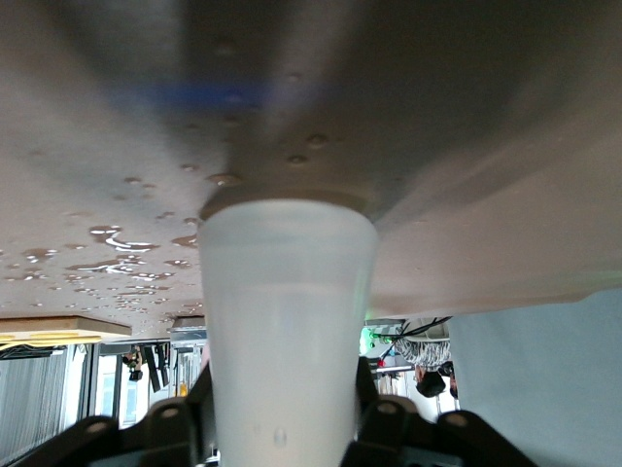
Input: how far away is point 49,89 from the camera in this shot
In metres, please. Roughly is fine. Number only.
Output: 0.07
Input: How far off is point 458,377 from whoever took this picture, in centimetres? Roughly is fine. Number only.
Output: 202
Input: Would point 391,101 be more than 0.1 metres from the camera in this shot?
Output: No.
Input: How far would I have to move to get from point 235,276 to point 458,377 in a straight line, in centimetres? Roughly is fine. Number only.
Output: 220
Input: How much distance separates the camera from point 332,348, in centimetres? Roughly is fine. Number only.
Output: 12
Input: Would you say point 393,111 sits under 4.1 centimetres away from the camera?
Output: No.
